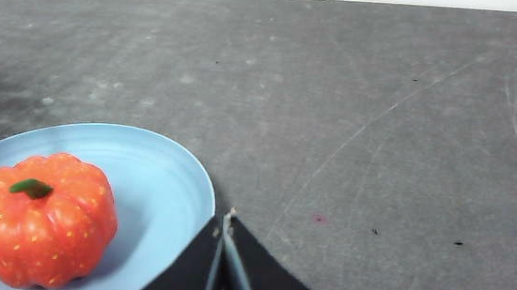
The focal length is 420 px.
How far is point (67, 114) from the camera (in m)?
0.408
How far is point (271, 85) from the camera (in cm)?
45.8
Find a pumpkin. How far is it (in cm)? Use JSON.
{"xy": [41, 221], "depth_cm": 21.9}
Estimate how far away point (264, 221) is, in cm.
29.4
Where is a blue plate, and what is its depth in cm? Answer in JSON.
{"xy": [163, 189], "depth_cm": 31.3}
